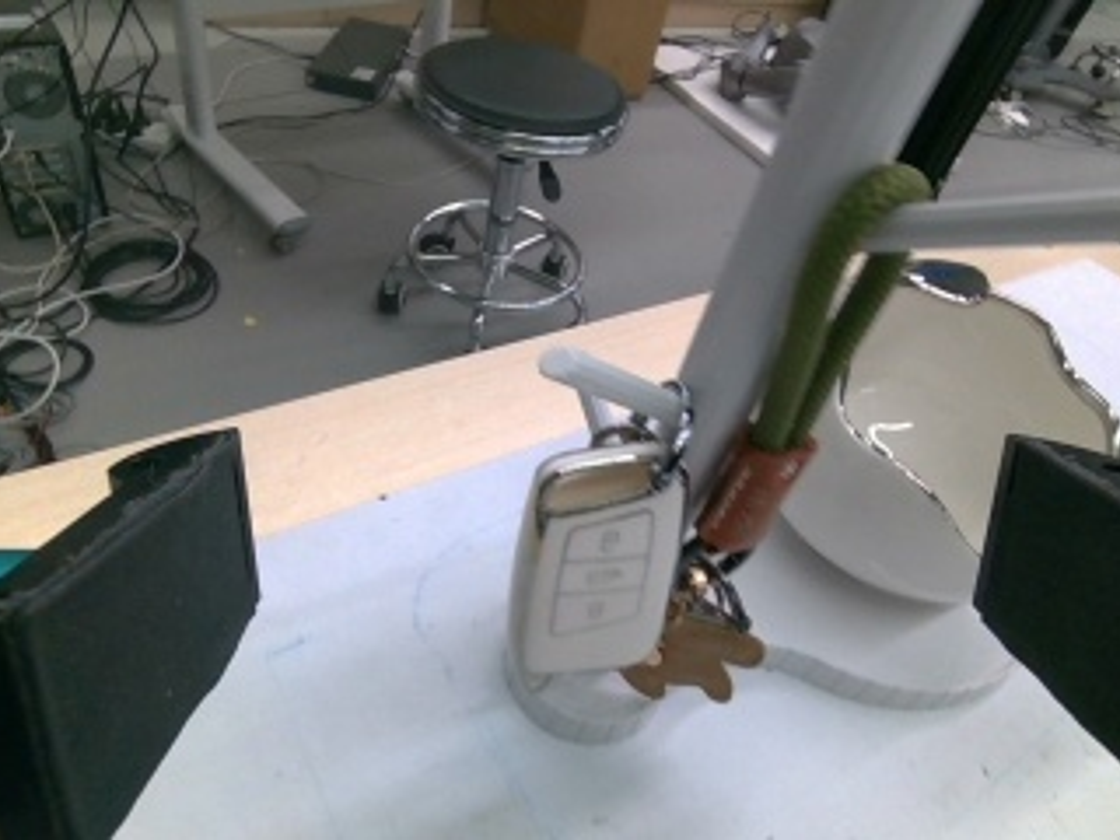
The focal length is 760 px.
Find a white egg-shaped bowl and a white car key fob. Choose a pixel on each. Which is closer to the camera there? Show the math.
White egg-shaped bowl: at (957, 379), depth ≈ 32.1 cm
White car key fob: at (603, 512), depth ≈ 16.9 cm
Comparison: 16.9 < 32.1
Closer to the camera: white car key fob
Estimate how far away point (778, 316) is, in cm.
15.0
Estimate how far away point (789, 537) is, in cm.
30.9
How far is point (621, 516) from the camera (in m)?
0.170
